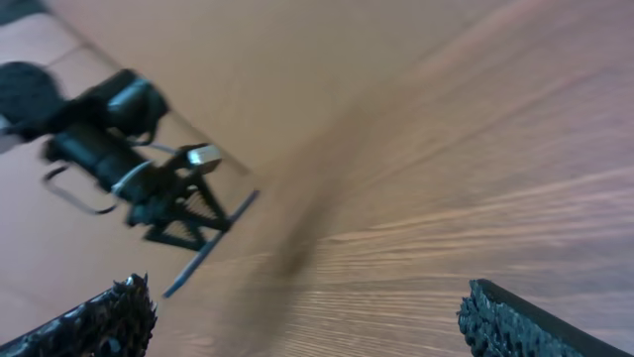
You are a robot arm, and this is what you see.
(1) Tell me the distance from the camera to the spot at pixel column 384, row 178.
a) 0.443 m
b) 1.160 m
c) 1.877 m
d) 0.717 m
Solution: a
(2) What's the camera depth reading for the spot at pixel column 206, row 222?
a) 0.052 m
b) 0.100 m
c) 0.191 m
d) 0.365 m
Solution: d
(3) How far is the spot at pixel column 30, row 301 from where the picture was taken?
a) 1.132 m
b) 0.740 m
Solution: b
(4) From the camera, how far is the spot at pixel column 161, row 269?
a) 0.554 m
b) 1.579 m
c) 0.936 m
Solution: c
(5) Which is closer: the spot at pixel column 102, row 228, the spot at pixel column 358, row 197?
a) the spot at pixel column 102, row 228
b) the spot at pixel column 358, row 197
Solution: b
